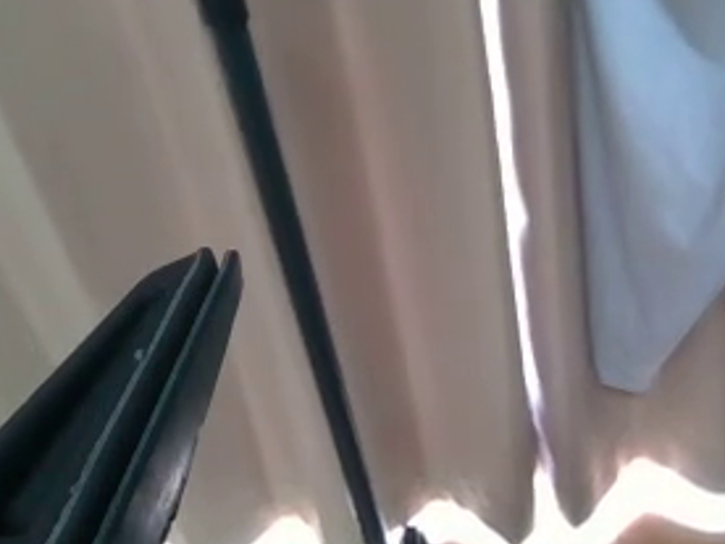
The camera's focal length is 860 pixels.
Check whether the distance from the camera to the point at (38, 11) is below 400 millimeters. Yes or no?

No.

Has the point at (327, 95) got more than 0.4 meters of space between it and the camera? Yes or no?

Yes.

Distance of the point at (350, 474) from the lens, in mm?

707

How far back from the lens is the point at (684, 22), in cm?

55.7

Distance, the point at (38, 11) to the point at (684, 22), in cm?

48.0

